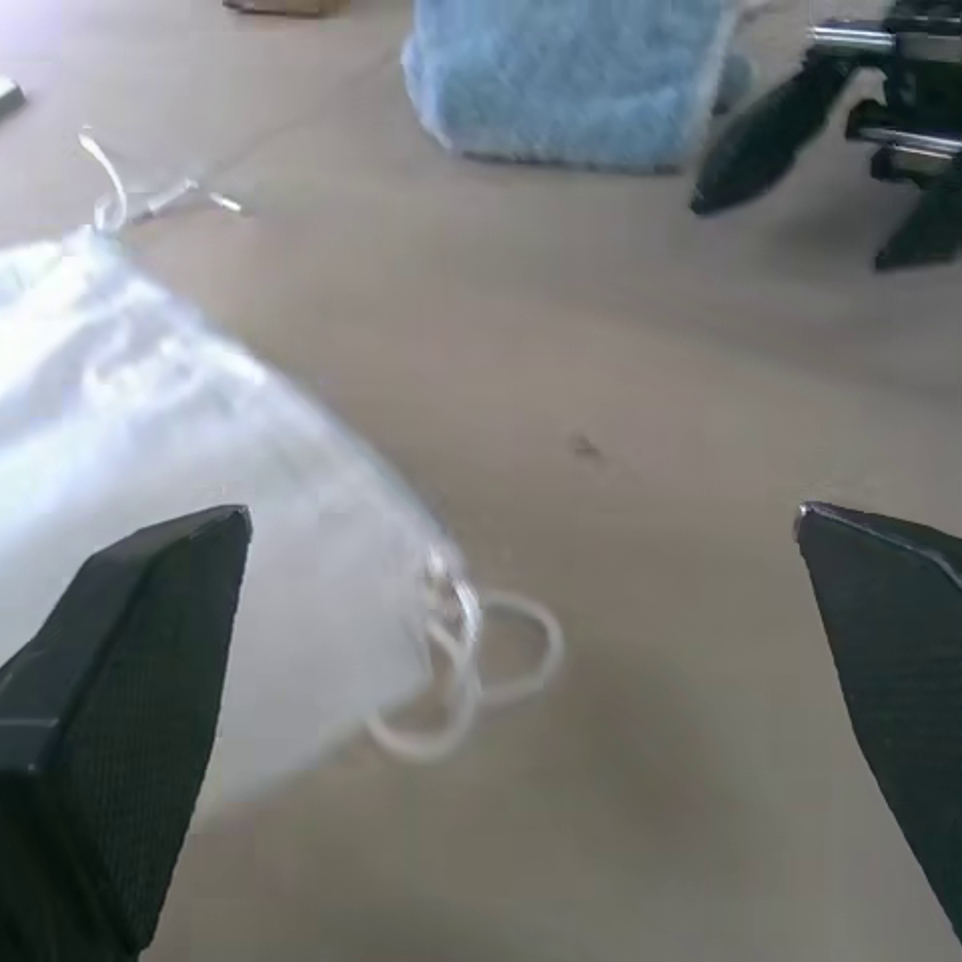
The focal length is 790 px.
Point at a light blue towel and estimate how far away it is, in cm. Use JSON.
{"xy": [548, 81], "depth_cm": 30.3}
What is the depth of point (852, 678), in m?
0.09
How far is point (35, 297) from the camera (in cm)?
22.8
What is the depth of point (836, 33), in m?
0.25
